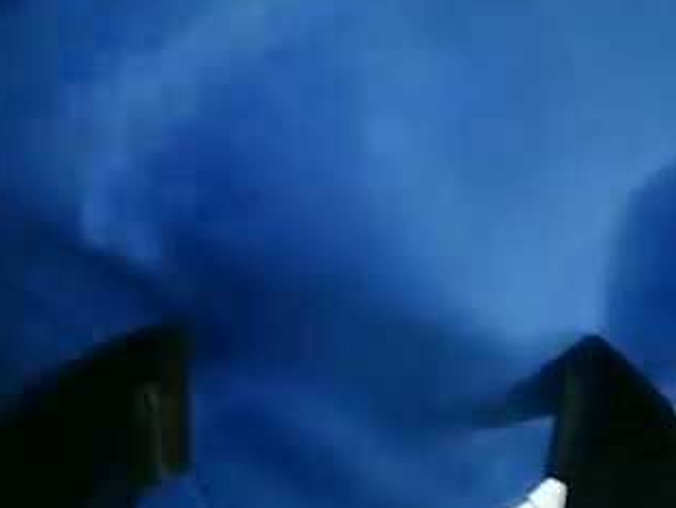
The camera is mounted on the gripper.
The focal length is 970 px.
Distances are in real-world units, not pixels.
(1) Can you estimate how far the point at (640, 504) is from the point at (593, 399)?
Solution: 20 millimeters.
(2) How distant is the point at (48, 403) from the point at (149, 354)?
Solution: 15 millimeters.
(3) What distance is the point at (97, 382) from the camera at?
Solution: 114 millimeters.
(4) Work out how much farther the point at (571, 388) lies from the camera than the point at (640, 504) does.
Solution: 22 millimeters.
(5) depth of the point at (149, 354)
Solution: 120 millimeters.
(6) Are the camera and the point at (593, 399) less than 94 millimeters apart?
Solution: No.
